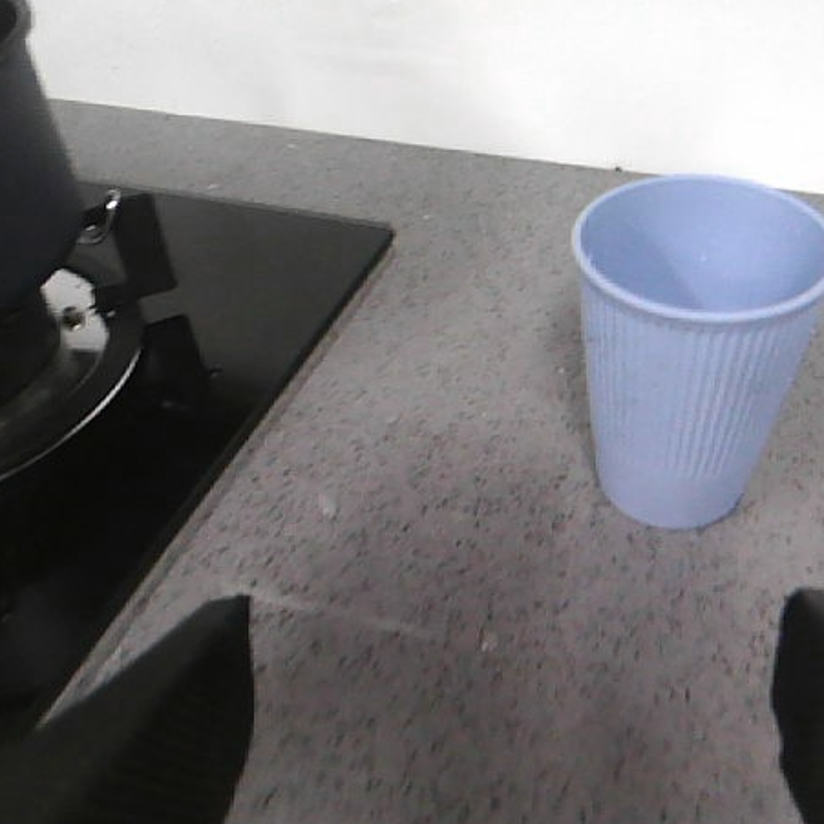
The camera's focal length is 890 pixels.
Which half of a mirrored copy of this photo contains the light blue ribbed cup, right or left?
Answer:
Left
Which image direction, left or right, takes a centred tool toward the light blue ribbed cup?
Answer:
Right
